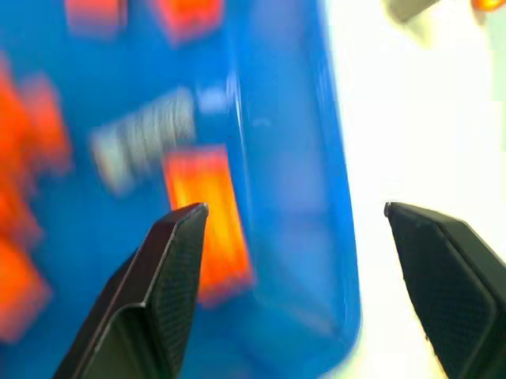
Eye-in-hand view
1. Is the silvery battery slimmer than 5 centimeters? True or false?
True
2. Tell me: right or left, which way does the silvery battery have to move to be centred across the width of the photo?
Right
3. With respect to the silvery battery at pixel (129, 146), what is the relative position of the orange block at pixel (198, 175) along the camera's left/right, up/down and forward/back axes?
Right 2.7 centimeters, down 1.2 centimeters, forward 1.7 centimeters
